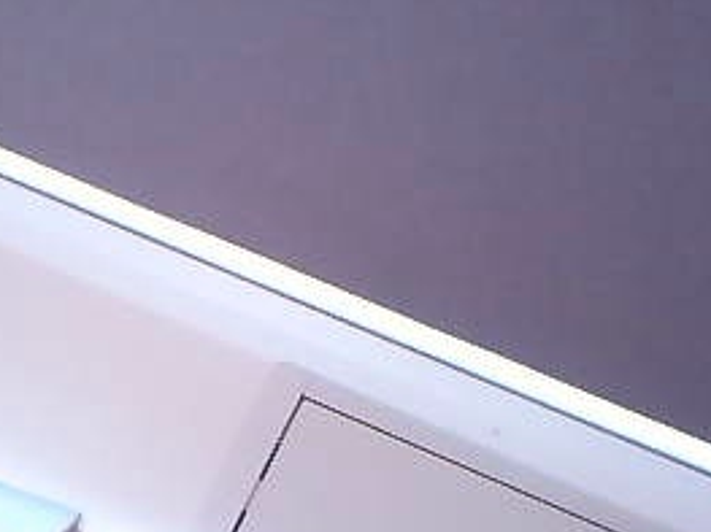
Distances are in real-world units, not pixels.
The straight-line distance between the spot at pixel (x=166, y=171) and the spot at pixel (x=166, y=479) is 11 centimetres.
The actual distance between the spot at pixel (x=174, y=260) and the spot at pixel (x=271, y=130) is close to 8 centimetres.
distance from the spot at pixel (x=185, y=214) to the spot at pixel (x=285, y=130) is roughly 6 centimetres
